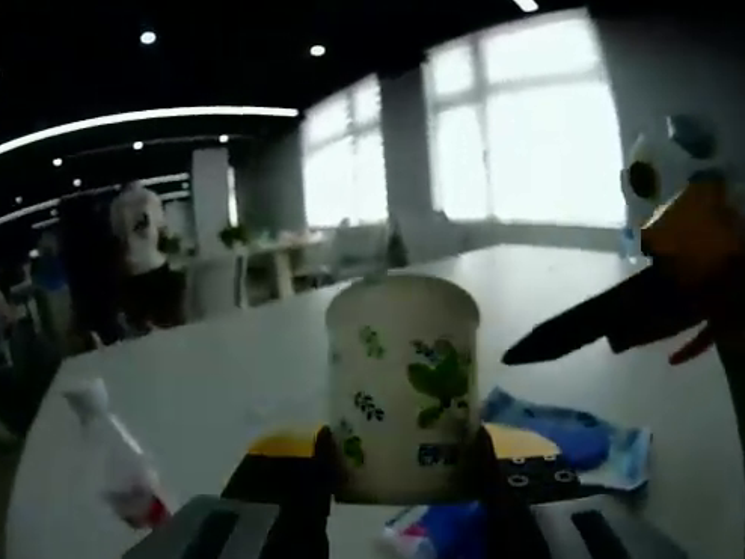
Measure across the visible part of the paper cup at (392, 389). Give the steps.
Real size ≈ 5.1 cm
Opposite edges: (329, 389), (475, 389)
Apparent size = 475 − 329 = 146 px
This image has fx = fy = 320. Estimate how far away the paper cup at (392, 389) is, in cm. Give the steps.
Depth = focal length × real size / apparent size = 320 × 5.1 / 146 = 11.2 cm
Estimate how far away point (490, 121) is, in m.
2.30
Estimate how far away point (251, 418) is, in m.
0.38
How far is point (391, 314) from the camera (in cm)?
10.8
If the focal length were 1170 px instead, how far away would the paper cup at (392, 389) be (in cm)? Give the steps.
Depth = focal length × real size / apparent size = 1170 × 5.1 / 146 = 40.9 cm
